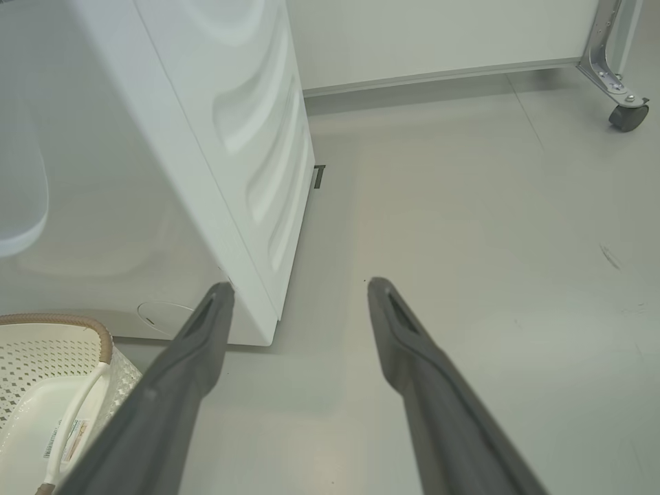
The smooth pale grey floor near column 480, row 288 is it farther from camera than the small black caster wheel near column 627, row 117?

no

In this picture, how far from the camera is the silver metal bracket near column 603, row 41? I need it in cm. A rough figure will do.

approx. 72 centimetres

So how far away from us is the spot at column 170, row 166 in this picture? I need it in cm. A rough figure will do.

approx. 24 centimetres

